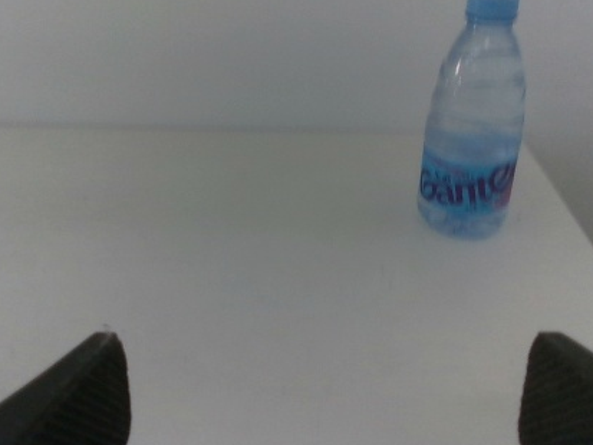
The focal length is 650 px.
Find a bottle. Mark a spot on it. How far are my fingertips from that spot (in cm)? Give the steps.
Where the fingertips would meet: pixel (322, 386), depth: about 11.9 cm
Bottle: pixel (474, 122), depth: about 43.2 cm
Forward = object depth - fingertip depth = 43.2 - 11.9 = 31.3 cm
Right of the fingertips: about 12.0 cm
Down from the fingertips: about -9.1 cm
Distance = sqrt(forward^2 + right^2 + down^2) = sqrt(31.3^2 + 12.0^2 + (-9.1)^2) = 34.7 cm
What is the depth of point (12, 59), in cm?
60.9
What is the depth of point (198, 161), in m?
0.570
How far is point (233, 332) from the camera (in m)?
0.377
